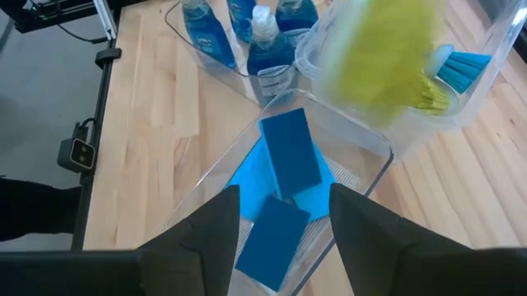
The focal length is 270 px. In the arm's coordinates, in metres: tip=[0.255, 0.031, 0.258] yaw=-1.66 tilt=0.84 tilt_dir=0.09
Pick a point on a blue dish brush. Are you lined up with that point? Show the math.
Blue dish brush: pixel (458, 67)
Spot straight below the gripper: (309, 256)
Gap right in the image ≈ 0.153 m
Gap up in the image ≈ 0.145 m
Image right, in the arm's axes = (cos(yaw), sin(yaw)) = (cos(-1.66), sin(-1.66)) = (-0.089, -0.996)
Image up, in the arm's axes = (-sin(yaw), cos(yaw)) = (0.996, -0.089)
Move = gap right · image right + gap up · image up = 0.153 · (-0.089, -0.996) + 0.145 · (0.996, -0.089) = (0.131, -0.165) m
Target = tip + move = (0.255, 0.031) + (0.131, -0.165) = (0.386, -0.134) m
Length of the move = √(0.131² + (-0.165)²) = 0.211 m
Lined up (within 0.02 m)? 0.211 ≥ 0.02, so no
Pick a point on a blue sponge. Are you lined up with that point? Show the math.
Blue sponge: pixel (281, 223)
Spot straight below the gripper: (309, 256)
Gap right in the image ≈ -0.033 m
Gap up in the image ≈ 0.038 m
Image right, in the arm's axes = (cos(yaw), sin(yaw)) = (cos(-1.66), sin(-1.66)) = (-0.089, -0.996)
Image up, in the arm's axes = (-sin(yaw), cos(yaw)) = (0.996, -0.089)
Move = gap right · image right + gap up · image up = -0.033 · (-0.089, -0.996) + 0.038 · (0.996, -0.089) = (0.041, 0.029) m
Target = tip + move = (0.255, 0.031) + (0.041, 0.029) = (0.296, 0.060) m
Length of the move = √(0.041² + 0.029²) = 0.050 m
Lined up (within 0.02 m)? 0.050 ≥ 0.02, so no
